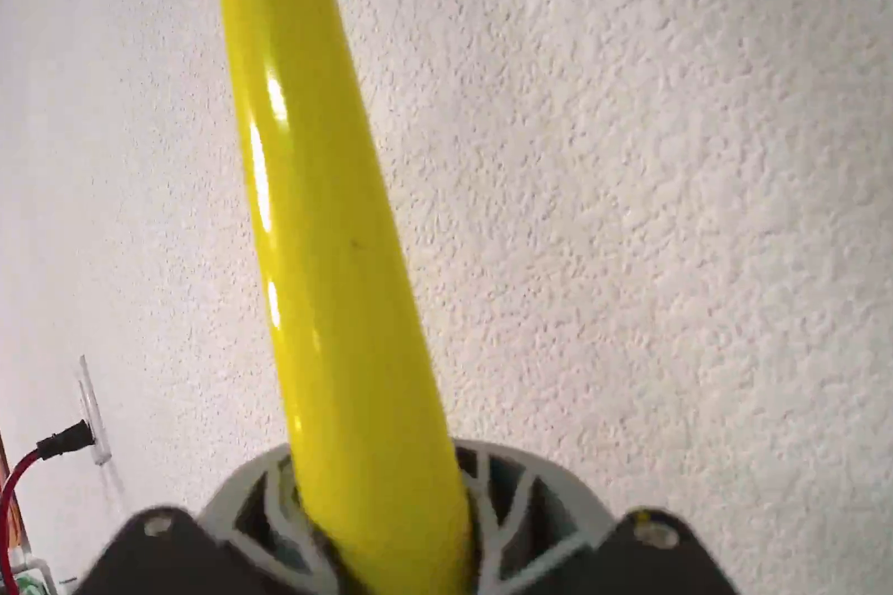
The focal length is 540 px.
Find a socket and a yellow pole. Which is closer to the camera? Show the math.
Socket: pixel (82, 368), depth ≈ 57.1 cm
Yellow pole: pixel (374, 460), depth ≈ 7.8 cm
Compare the depths: 7.8 < 57.1
Closer to the camera: yellow pole
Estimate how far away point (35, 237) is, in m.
0.70
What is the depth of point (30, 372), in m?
0.85
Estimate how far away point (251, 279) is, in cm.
29.7
